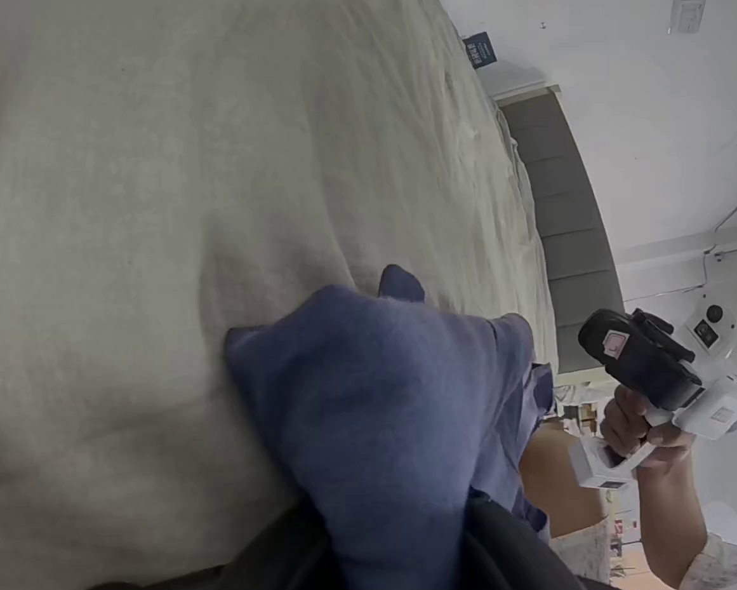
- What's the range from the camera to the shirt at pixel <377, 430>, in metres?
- 0.075 m
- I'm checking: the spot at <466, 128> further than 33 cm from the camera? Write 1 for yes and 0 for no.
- 1
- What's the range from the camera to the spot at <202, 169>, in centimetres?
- 7.2 cm
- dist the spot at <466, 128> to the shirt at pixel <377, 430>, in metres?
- 0.463 m
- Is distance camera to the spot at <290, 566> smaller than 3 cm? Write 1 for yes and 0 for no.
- 0
